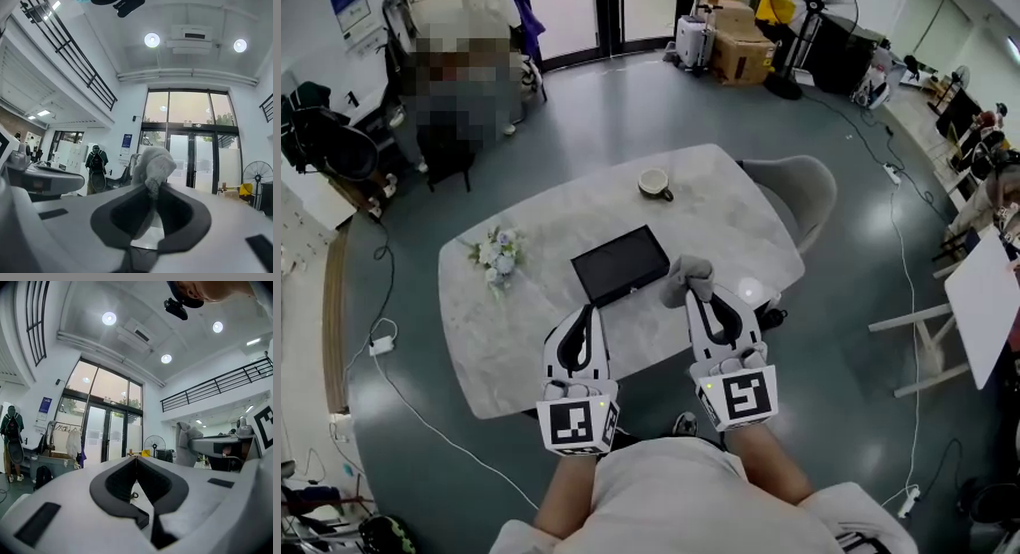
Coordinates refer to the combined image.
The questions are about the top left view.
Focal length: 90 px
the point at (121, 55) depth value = 3.33 m.
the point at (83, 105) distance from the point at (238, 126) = 4.90 m.
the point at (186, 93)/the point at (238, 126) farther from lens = The point at (186, 93).
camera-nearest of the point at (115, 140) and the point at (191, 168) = The point at (191, 168).
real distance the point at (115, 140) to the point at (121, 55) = 3.53 m.
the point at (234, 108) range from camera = 2.33 m.
